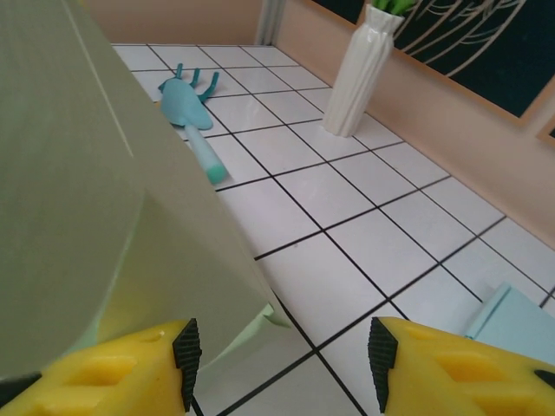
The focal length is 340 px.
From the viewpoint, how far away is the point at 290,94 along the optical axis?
24.61 inches

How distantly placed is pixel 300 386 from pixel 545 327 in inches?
8.97

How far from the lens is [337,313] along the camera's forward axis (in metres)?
0.308

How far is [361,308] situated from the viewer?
318 mm

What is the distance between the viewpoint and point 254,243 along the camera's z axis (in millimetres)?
343

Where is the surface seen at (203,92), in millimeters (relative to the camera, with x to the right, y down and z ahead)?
(-118, -190, 544)

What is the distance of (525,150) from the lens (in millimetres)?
497

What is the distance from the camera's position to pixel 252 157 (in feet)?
1.485

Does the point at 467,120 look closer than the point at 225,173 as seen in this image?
No

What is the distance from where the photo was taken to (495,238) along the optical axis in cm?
45.5

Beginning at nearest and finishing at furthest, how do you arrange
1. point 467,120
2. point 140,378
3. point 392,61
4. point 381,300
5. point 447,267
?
point 140,378 → point 381,300 → point 447,267 → point 467,120 → point 392,61

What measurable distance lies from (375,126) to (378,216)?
9.77 inches

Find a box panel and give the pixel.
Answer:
(88, 217)

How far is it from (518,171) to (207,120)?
1.527 ft

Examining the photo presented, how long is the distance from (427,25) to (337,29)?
0.646 feet

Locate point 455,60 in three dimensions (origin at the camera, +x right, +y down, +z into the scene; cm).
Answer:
(28.5, -24.2, 54.3)

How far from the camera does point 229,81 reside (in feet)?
1.969
